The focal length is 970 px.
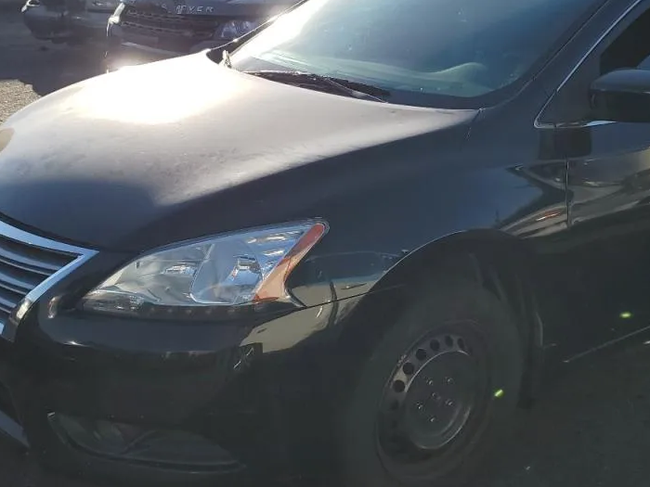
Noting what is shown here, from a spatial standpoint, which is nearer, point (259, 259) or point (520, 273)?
point (259, 259)

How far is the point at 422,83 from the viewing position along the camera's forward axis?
3.27m

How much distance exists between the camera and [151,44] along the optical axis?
806 centimetres

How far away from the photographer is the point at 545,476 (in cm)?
318

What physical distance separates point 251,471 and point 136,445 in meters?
0.30

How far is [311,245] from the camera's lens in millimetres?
2525

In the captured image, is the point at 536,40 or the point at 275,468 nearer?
the point at 275,468

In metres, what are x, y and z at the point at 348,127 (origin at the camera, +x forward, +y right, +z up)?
(2.93, 0.07, 0.35)

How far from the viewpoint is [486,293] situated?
287 cm

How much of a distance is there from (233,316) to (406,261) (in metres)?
0.50

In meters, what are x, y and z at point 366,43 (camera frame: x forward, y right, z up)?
(3.64, 0.16, 0.76)

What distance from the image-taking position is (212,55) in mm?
4087

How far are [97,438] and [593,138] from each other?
5.75ft

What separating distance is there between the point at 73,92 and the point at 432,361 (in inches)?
68.2

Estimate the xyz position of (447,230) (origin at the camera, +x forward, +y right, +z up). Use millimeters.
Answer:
(2702, 343, 36)

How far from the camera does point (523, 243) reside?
2.90 metres

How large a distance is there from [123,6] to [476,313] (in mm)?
6456

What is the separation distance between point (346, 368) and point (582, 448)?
1.21m

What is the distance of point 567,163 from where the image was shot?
3.01m

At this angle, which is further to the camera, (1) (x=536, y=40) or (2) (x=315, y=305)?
(1) (x=536, y=40)

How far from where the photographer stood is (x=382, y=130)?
9.49ft
